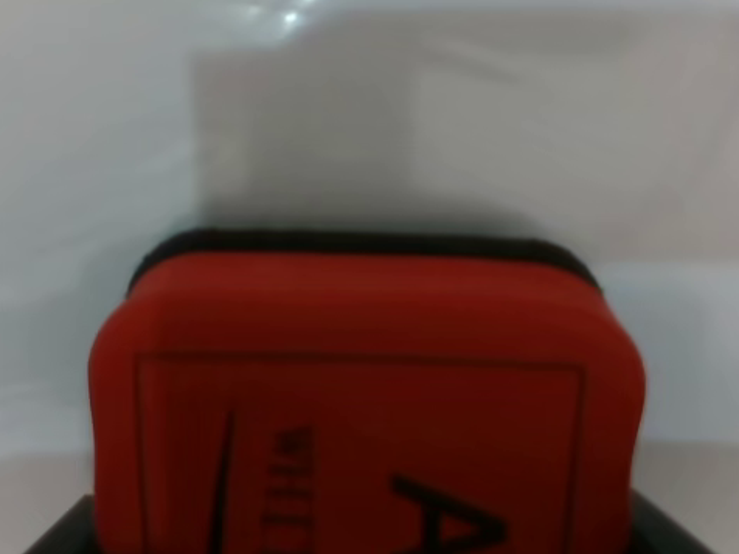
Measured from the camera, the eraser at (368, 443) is 0.092 m away.
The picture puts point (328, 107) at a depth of 0.103 m.
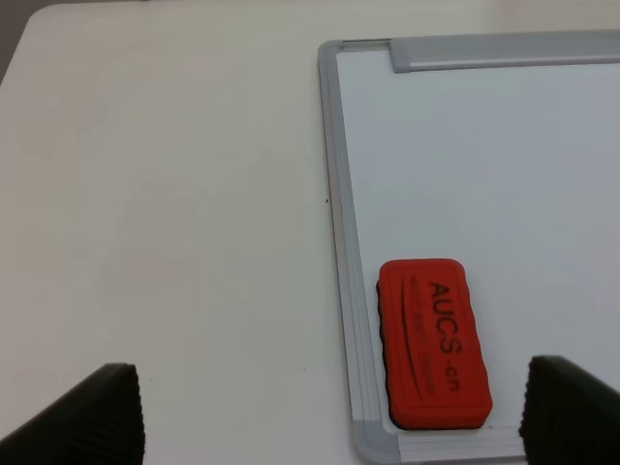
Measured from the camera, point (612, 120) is 0.499 m away.
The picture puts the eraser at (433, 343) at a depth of 0.348 m.
